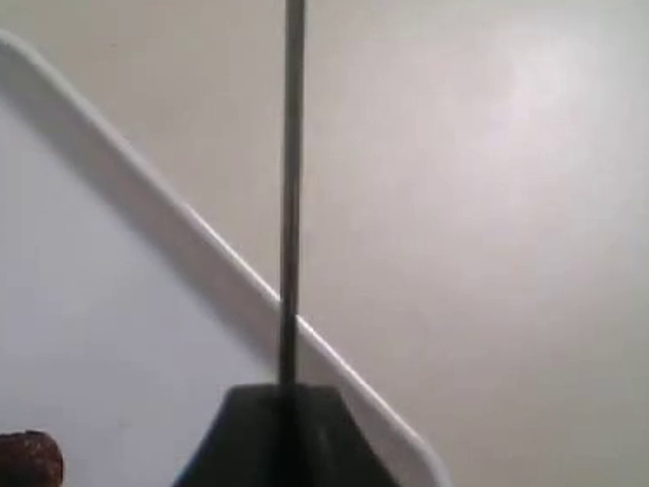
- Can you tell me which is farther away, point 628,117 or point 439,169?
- Point 628,117 is the more distant one.
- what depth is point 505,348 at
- 35.6 centimeters, roughly.
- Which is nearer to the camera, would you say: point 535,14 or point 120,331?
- The nearer one is point 120,331.
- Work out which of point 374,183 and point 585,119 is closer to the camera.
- Point 374,183 is closest.
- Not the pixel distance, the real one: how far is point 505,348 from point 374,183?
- Roughly 8.8 centimeters in a straight line.
